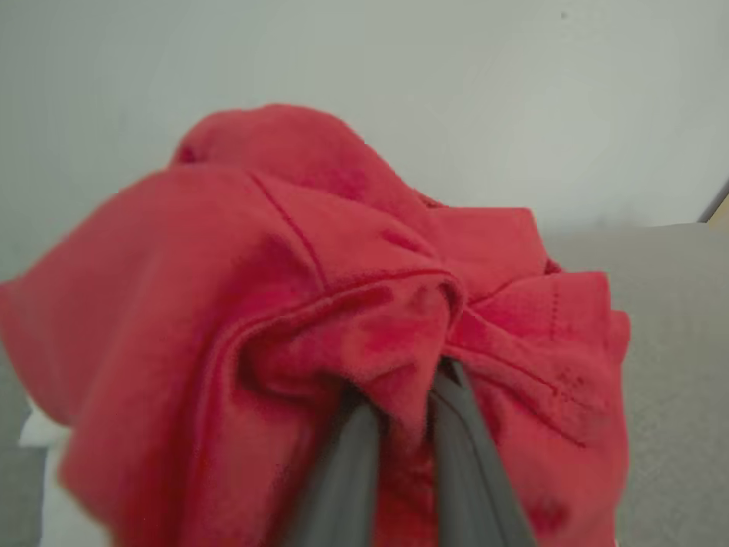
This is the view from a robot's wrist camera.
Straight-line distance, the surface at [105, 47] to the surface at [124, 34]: 1.5 cm.
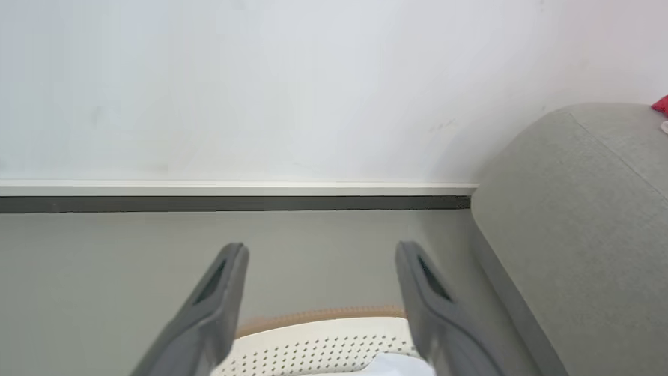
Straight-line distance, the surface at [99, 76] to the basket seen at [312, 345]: 46.3 cm.
